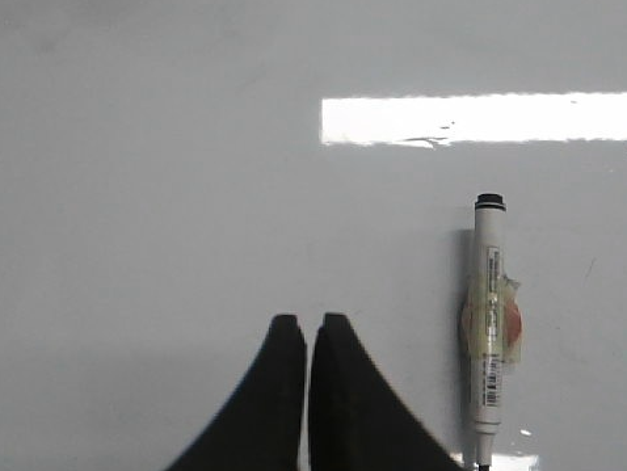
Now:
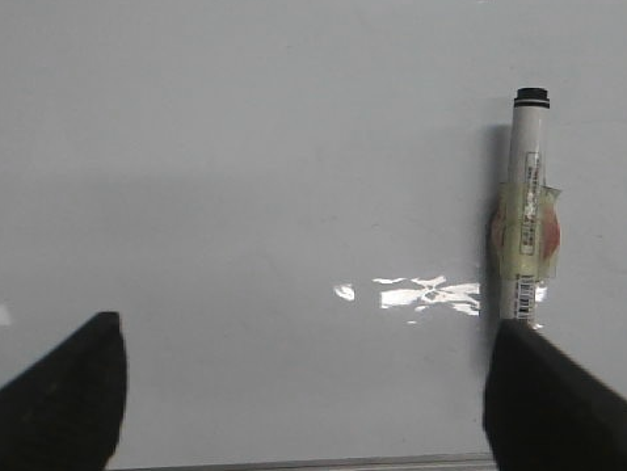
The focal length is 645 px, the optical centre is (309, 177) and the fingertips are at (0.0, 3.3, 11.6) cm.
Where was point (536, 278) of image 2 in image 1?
[501, 358]
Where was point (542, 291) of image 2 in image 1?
[509, 378]
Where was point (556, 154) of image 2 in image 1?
[515, 254]
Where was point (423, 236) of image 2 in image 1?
[401, 324]
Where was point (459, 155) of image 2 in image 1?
[432, 253]
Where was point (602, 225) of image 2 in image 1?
[559, 318]
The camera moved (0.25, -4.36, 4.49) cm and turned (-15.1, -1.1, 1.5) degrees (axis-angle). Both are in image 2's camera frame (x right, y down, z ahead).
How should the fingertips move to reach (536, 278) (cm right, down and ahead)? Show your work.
Match in image 1: (501, 358)
Lens distortion: small
With the camera's turn undone = (501, 358) rotated by (15.1, 1.1, -1.5) degrees = (510, 179)
Shift in y = 179 - 278 = -99 px
Pixels from centre = 179 - 177 = 2 px
Depth = (focal length * move down - pixels from centre * move ahead) / shift = (645 * (-4.36) - 2 * 4.49) / (-99) = (-2812.2 - 8.98) / (-99) = -2821.18 / (-99) = 28.5 cm
Right of the camera = (x - centre x) * depth / focal length = (536 - 309) * 28.5 / 645 = 10.0 cm
Down from the camera = (y - centre y) * depth / focal length = (278 - 177) * 28.5 / 645 = 4.5 cm
Offset = (right, down, depth) - fingertips = (10.0, 4.5, 28.5) - (0.0, 3.3, 11.6) = (10.0, 1.2, 16.9) cm
Would closing now pinch that exact spot? no
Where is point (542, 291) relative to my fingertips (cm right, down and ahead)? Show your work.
Match in image 1: (509, 378)
Lens distortion: small
With the camera's turn undone = (509, 378) rotated by (15.1, 1.1, -1.5) degrees = (516, 197)
Shift in y = 197 - 291 = -94 px
Pixels from centre = 197 - 177 = 20 px
Depth = (focal length * move down - pixels from centre * move ahead) / shift = (645 * (-4.36) - 20 * 4.49) / (-94) = (-2812.2 - 89.8) / (-94) = -2902 / (-94) = 30.9 cm
Right of the camera = (x - centre x) * depth / focal length = (542 - 309) * 30.9 / 645 = 11.2 cm
Down from the camera = (y - centre y) * depth / focal length = (291 - 177) * 30.9 / 645 = 5.5 cm
Offset = (right, down, depth) - fingertips = (11.2, 5.5, 30.9) - (0.0, 3.3, 11.6) = (11.2, 2.2, 19.3) cm
Would closing now pinch that exact spot? no
